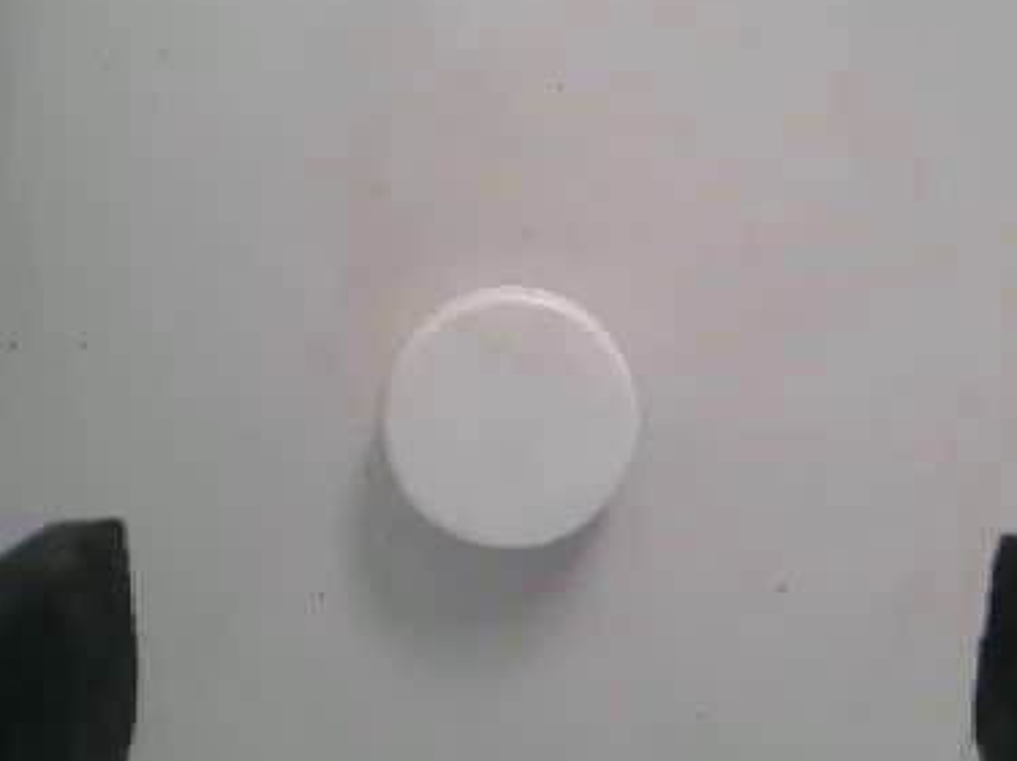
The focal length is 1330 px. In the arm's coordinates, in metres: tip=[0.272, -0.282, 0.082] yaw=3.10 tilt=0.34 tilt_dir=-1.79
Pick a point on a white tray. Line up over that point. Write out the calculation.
White tray: at (762, 20)
Going straight down, the gripper lands at: (534, 462)
Offset right in the image ≈ 0.037 m
Offset up in the image ≈ 0.071 m
Image right, in the arm's axes = (cos(yaw), sin(yaw)) = (cos(3.10), sin(3.10)) = (-0.999, 0.042)
Image up, in the arm's axes = (-sin(yaw), cos(yaw)) = (-0.042, -0.999)
Move = offset right × image right + offset up × image up = 0.037 × (-0.999, 0.042) + 0.071 × (-0.042, -0.999) = (-0.040, -0.069) m
Target = tip + move = (0.272, -0.282) + (-0.040, -0.069) = (0.232, -0.351) m
Distance to move = √((-0.040)² + (-0.069)²) = 0.080 m
Lined up already (within 0.02 m)? 0.080 ≥ 0.02, so no
